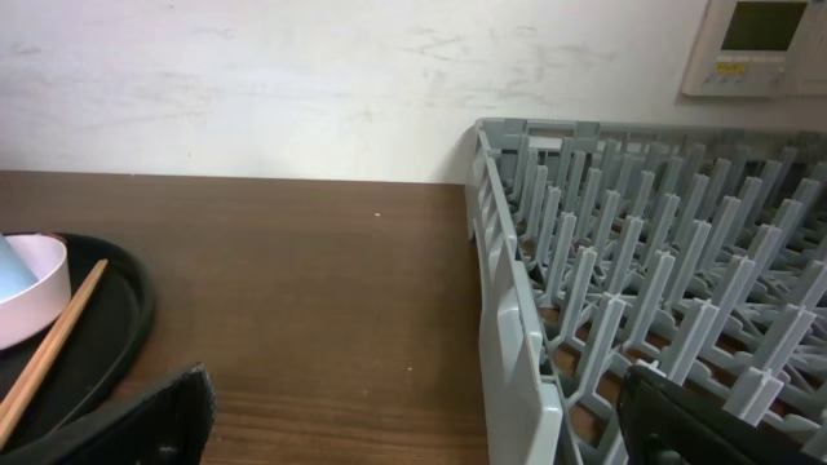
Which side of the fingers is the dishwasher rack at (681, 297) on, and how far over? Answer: 23.5 centimeters to the right.
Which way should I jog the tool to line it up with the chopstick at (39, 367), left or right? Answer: Left.
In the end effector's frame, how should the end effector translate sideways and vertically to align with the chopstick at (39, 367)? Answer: 25.9 centimeters to the left / 13.6 centimeters down.
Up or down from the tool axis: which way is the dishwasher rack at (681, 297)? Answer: Down.
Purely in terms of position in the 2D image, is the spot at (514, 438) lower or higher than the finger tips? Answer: Lower.
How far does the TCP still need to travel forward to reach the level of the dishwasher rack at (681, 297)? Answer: Roughly 23.6 centimeters.
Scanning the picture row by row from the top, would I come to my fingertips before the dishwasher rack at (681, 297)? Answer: No.
